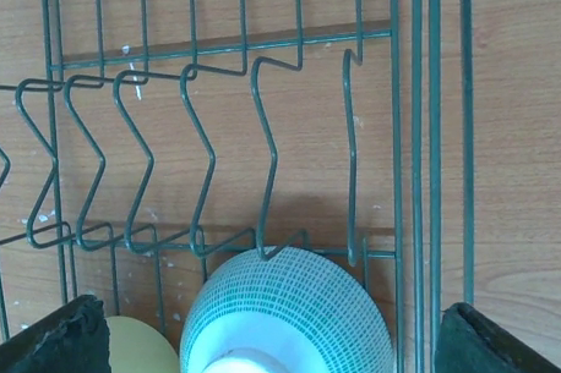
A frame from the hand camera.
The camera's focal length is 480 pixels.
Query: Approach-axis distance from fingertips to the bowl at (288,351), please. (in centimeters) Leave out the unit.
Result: 7.3
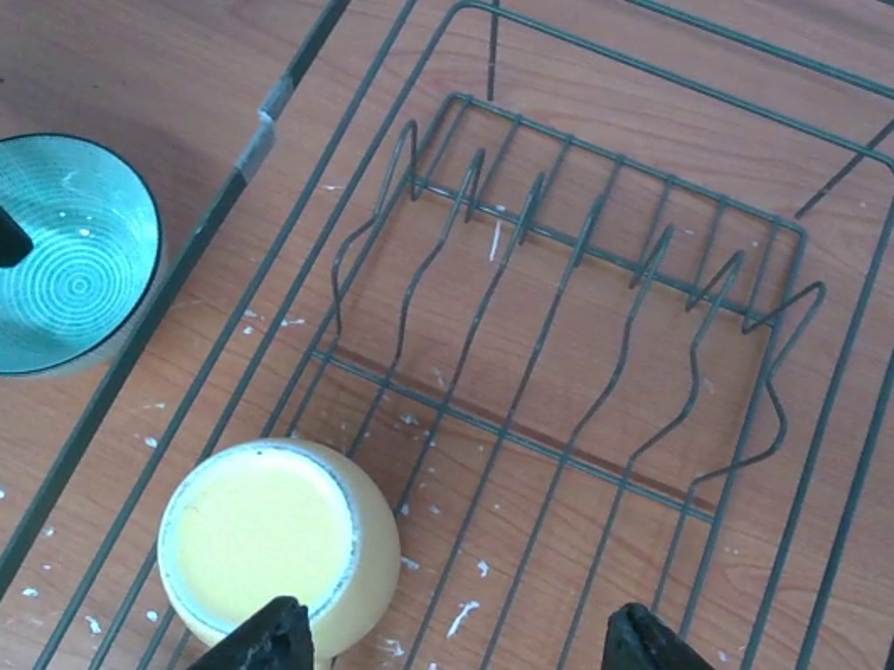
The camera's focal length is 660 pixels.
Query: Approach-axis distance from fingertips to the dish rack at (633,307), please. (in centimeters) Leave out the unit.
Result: 25.5
